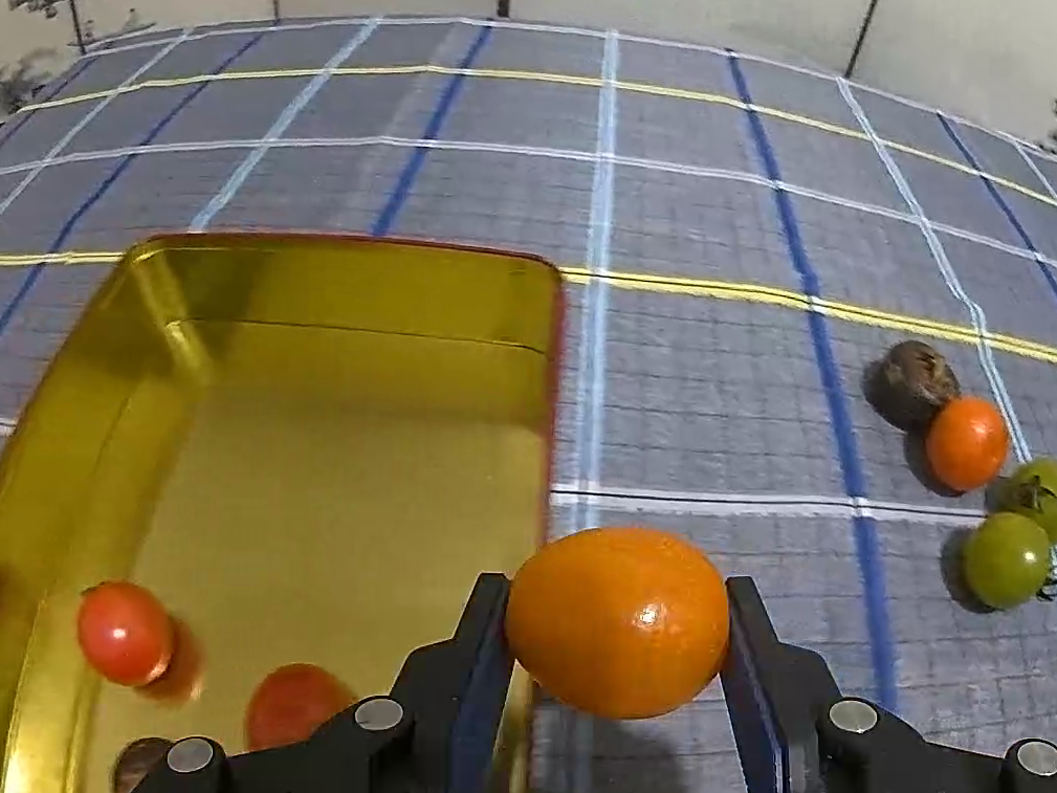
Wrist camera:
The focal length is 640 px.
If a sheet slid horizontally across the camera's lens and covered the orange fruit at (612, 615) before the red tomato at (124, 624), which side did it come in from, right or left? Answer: right
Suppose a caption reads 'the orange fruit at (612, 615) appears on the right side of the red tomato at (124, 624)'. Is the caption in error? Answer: no
